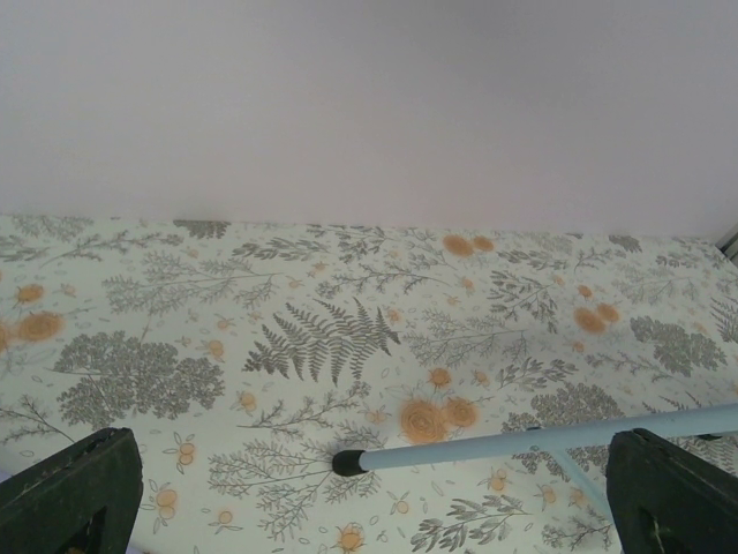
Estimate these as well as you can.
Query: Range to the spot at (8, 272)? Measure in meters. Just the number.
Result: 0.432
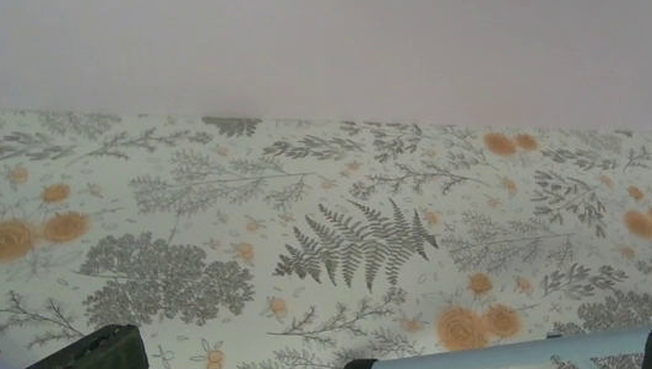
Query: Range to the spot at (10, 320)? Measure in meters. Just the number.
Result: 0.392
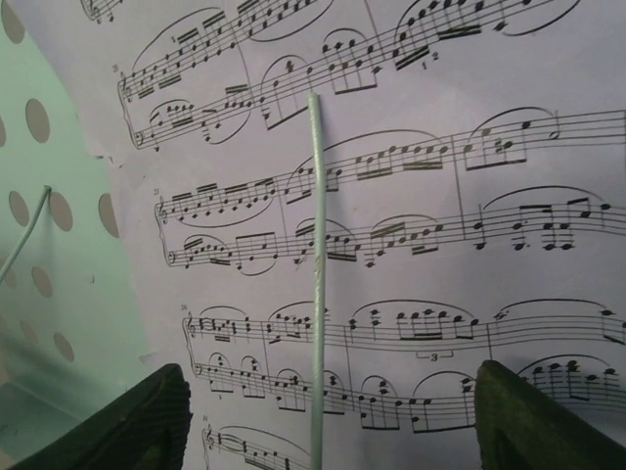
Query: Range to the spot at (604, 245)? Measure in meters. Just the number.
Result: 0.086
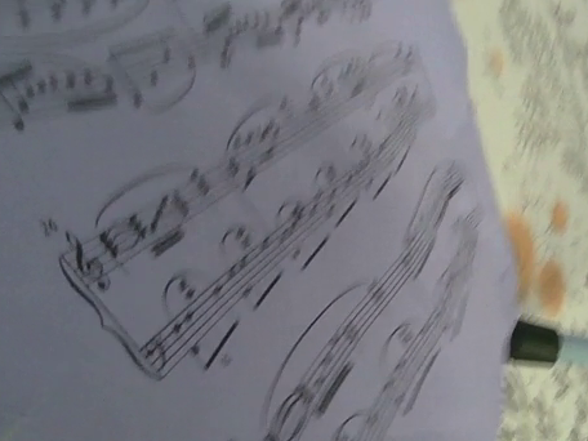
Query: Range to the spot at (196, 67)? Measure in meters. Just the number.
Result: 0.148
